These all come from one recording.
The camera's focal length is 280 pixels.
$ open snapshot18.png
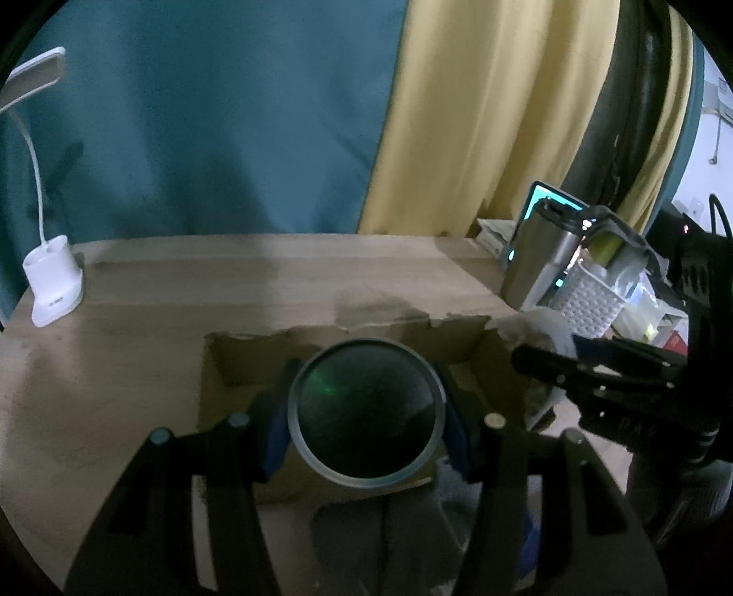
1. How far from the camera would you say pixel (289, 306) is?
315 millimetres
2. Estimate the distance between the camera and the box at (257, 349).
202 millimetres
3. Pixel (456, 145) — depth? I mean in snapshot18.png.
373 millimetres
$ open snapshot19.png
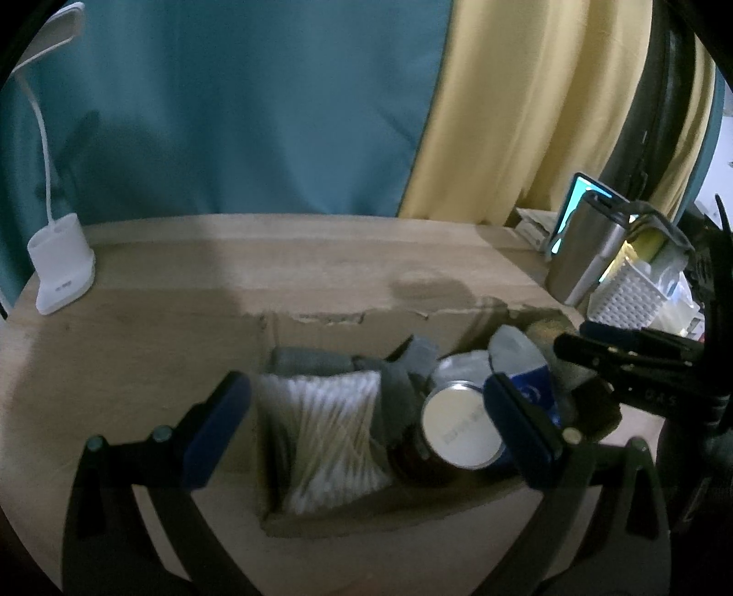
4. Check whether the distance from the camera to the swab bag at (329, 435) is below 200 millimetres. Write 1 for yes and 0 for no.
1
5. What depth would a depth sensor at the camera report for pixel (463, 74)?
262 millimetres
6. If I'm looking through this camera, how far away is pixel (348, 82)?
263 millimetres
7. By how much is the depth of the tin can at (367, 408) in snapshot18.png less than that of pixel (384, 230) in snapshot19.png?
314 millimetres
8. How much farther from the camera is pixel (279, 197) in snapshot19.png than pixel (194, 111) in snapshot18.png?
122 millimetres
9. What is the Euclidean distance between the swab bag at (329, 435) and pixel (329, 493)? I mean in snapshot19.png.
29 millimetres
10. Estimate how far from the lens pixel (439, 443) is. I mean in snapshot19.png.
124 millimetres
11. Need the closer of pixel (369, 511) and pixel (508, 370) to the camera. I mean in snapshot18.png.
Pixel (369, 511)
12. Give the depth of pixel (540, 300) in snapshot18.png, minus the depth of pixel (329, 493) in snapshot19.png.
267 millimetres
